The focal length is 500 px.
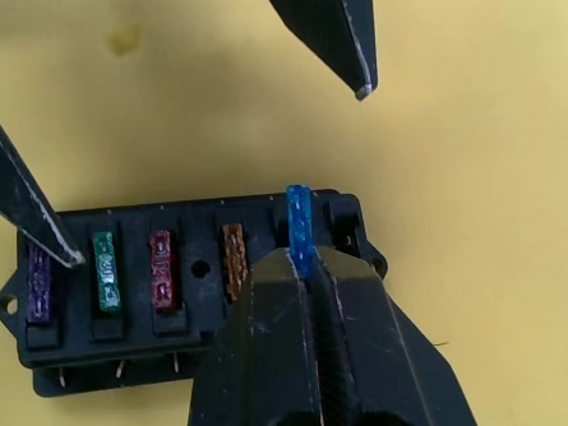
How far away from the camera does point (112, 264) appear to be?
0.422ft

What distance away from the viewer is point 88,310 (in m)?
0.125

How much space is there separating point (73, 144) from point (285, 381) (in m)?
0.122

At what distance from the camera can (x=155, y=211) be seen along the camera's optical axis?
13.8 centimetres

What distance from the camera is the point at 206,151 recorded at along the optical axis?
0.527 feet

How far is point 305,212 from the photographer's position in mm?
100

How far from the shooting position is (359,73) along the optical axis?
0.376 feet

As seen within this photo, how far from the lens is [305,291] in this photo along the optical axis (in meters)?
0.078

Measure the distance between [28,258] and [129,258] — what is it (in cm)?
2.5

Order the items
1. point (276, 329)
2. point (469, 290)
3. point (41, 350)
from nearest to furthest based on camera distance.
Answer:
point (276, 329), point (41, 350), point (469, 290)

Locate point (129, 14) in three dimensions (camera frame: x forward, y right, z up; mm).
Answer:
(172, -54, 69)

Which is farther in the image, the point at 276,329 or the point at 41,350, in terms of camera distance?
the point at 41,350

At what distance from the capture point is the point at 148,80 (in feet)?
0.545

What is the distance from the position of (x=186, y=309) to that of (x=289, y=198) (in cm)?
4.7

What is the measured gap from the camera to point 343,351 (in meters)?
0.066

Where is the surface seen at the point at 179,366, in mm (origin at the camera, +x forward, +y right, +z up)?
(135, -29, -42)

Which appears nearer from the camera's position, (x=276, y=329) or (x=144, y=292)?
(x=276, y=329)

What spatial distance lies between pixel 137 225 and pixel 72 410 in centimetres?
5.2

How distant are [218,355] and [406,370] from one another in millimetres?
25

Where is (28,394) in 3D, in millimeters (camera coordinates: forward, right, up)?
(128, -68, -48)

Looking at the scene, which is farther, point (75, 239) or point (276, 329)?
point (75, 239)

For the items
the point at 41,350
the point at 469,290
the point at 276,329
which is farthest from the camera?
the point at 469,290
